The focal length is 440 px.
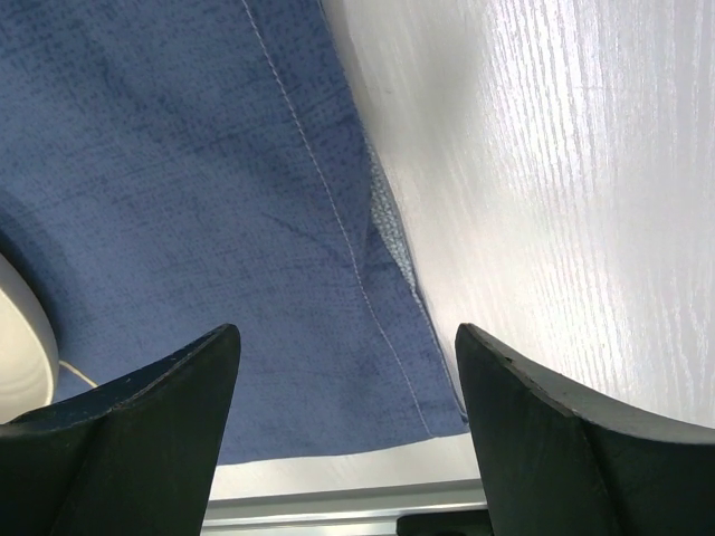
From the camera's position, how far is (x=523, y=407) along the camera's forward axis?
92mm

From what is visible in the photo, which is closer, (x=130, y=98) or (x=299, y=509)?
(x=130, y=98)

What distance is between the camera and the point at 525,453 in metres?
0.091

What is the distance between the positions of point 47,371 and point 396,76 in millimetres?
231

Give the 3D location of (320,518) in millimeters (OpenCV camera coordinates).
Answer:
(-31, 204, 359)

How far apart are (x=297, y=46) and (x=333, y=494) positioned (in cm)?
31.2

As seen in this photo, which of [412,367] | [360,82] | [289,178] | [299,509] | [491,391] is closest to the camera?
[491,391]

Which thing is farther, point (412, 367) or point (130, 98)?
point (412, 367)

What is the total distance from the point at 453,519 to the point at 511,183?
26.8 cm

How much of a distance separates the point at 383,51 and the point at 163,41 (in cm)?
7.8

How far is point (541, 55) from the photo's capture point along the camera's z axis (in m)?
0.143

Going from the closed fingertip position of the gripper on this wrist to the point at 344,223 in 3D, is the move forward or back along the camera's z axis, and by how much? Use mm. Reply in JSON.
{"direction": "forward", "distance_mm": 37}

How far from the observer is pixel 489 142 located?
162 millimetres

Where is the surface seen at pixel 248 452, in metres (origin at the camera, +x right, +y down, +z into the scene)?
(-0.076, 0.126, 0.303)

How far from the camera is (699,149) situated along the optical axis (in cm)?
15.4

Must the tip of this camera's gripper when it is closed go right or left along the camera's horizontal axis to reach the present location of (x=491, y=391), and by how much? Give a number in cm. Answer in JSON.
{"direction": "right", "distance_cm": 3.9}

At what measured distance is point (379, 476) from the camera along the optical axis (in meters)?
0.310

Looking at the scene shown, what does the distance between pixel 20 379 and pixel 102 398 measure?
253mm

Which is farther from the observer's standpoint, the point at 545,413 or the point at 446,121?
the point at 446,121

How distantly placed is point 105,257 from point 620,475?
22.6 centimetres

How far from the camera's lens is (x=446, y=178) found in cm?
17.2

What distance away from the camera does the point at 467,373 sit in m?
0.136

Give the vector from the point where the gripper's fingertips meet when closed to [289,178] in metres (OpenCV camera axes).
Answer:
(-0.024, -0.058, 0.028)

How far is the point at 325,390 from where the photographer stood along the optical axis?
252 millimetres

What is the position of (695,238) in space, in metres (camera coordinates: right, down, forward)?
(0.136, -0.013, 0.174)

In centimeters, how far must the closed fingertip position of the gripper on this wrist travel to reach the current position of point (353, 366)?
9.3

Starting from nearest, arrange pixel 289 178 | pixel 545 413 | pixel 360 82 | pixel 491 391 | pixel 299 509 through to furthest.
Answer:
pixel 545 413 → pixel 491 391 → pixel 360 82 → pixel 289 178 → pixel 299 509
